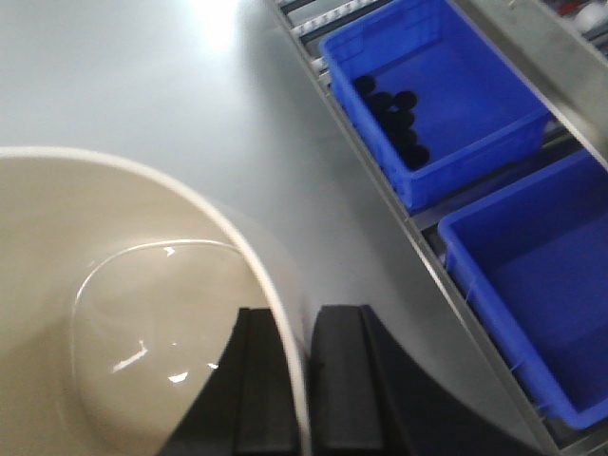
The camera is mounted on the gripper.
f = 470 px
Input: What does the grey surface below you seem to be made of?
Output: It seems to be made of smooth metal, like stainless steel.
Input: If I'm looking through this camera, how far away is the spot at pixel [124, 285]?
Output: approx. 17.3 centimetres
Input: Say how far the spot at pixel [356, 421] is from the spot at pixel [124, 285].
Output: approx. 12.0 centimetres
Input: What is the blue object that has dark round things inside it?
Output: It is an open rectangular bin.
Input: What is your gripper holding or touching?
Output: A cream-colored round container
